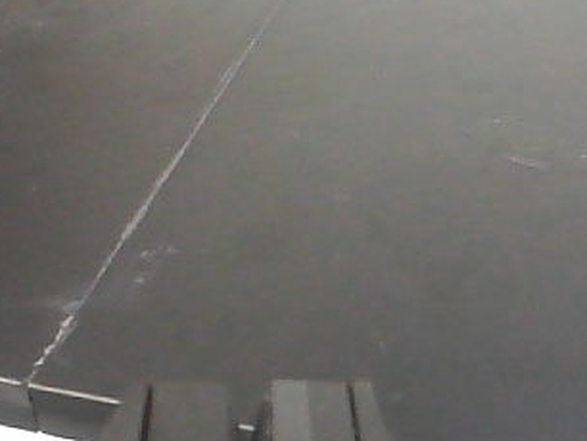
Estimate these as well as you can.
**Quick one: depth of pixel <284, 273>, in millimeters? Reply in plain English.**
From where the picture was taken, pixel <284, 273> is about 358 millimeters away.

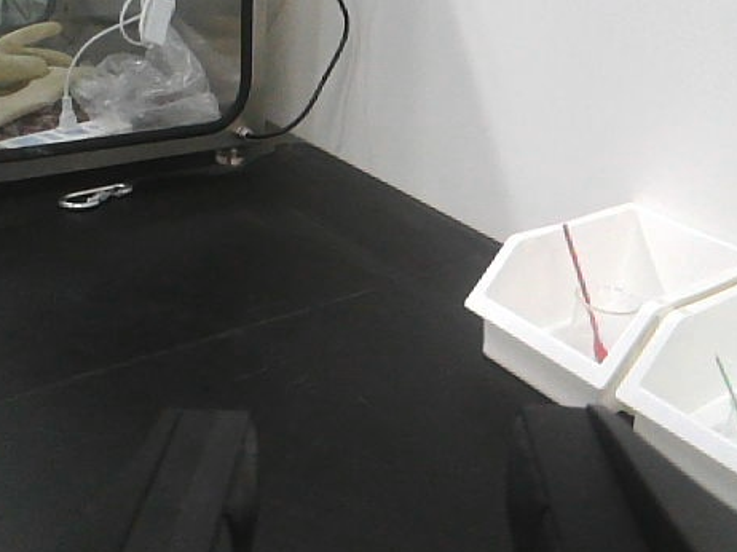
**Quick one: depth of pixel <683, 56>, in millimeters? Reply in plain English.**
From where the picture was taken, pixel <683, 56> is about 744 millimeters away.

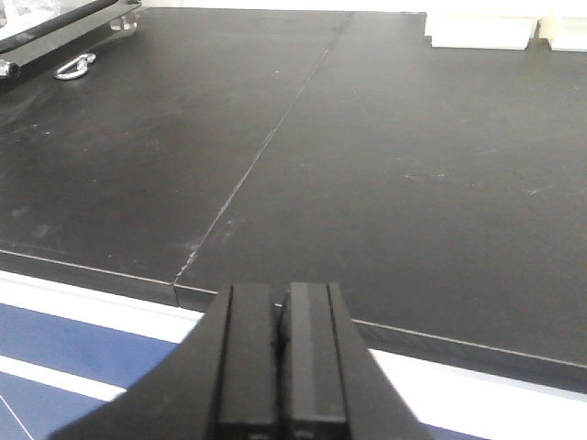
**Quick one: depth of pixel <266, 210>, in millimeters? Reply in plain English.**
From where the picture was taken, pixel <266, 210> is about 381 millimeters away.

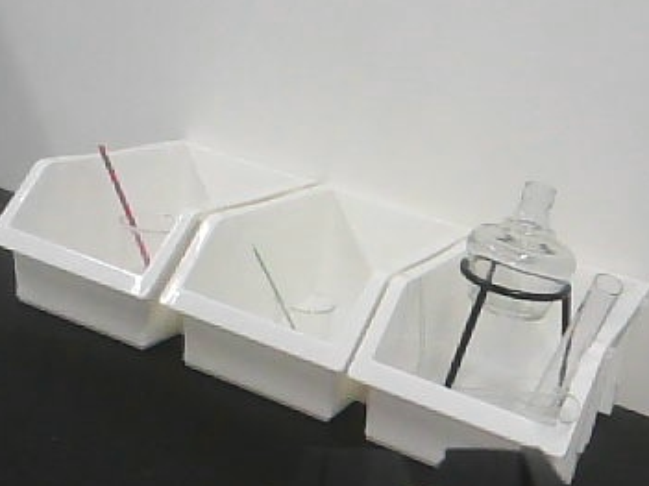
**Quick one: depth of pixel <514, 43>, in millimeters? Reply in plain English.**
From where the picture was taken, pixel <514, 43> is about 756 millimeters away.

